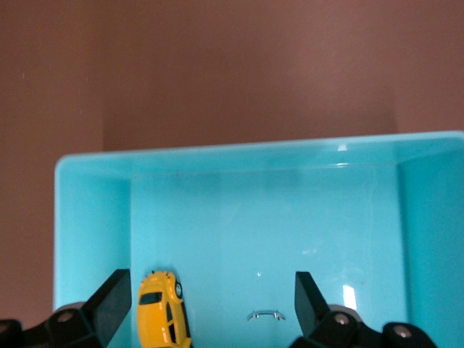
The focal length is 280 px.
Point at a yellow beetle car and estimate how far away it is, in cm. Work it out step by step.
Pixel: (163, 313)
Endpoints: (137, 309), (184, 309)
Apparent size = 184 - 137 = 47 px
True size ~ 4.9 cm
Depth = focal length * true size / apparent size = 280 * 4.9 / 47 = 29.2 cm
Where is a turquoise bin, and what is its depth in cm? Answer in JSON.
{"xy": [253, 149], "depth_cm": 23.2}
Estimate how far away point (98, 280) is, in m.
0.256
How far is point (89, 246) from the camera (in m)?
0.249
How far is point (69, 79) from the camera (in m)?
0.362
